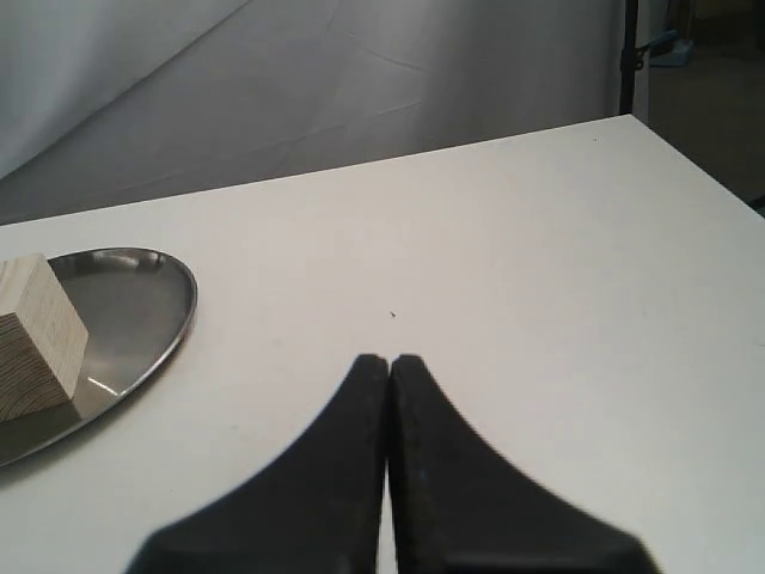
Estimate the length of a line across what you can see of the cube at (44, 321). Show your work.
Real span ≈ 11.1 cm
Opposite edges: (44, 258), (44, 408)
Span in the image = 408 - 258 = 150 px
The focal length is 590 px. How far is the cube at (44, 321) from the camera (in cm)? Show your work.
Depth = focal length × real span / span in the image = 590 × 11.1 / 150 = 43.7 cm
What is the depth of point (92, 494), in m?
0.340
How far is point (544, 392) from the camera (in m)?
0.352
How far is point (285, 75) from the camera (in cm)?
109.1
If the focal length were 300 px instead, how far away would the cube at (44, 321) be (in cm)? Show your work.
Depth = focal length × real span / span in the image = 300 × 11.1 / 150 = 22.2 cm
